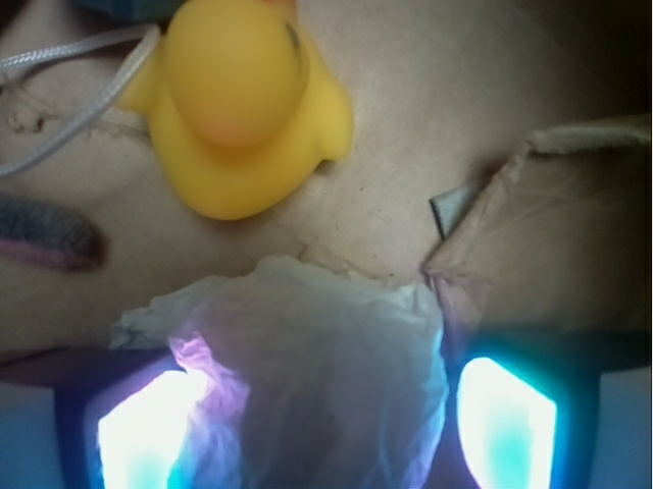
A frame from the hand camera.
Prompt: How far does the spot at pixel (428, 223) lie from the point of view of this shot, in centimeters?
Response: 6.7 centimeters

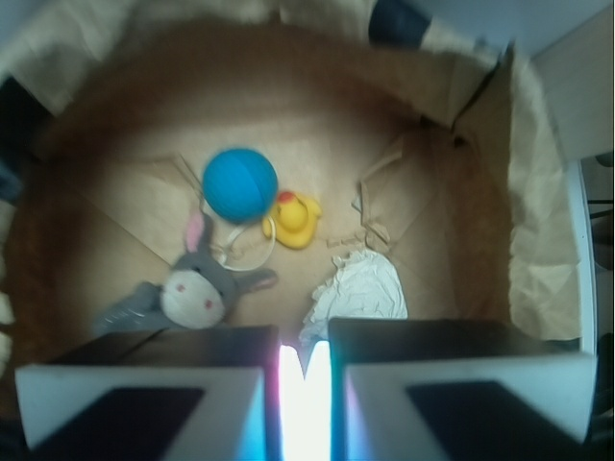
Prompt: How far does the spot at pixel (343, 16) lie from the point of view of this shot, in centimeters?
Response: 10.1 centimeters

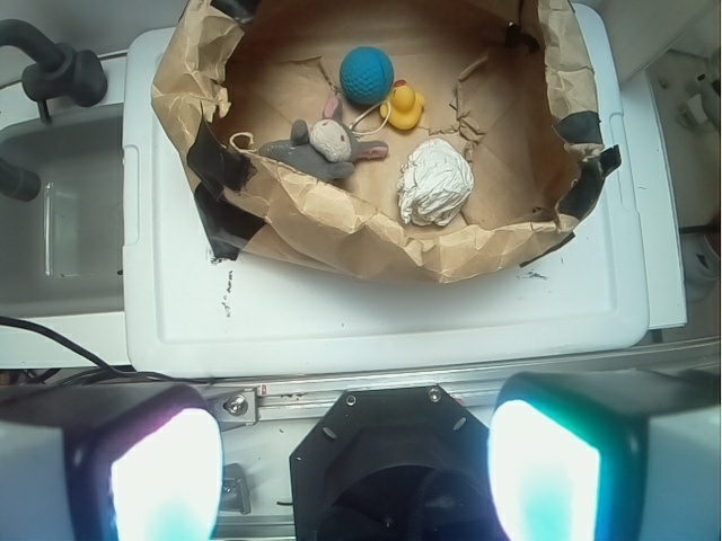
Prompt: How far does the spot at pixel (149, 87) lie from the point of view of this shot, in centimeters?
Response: 30.5 centimeters

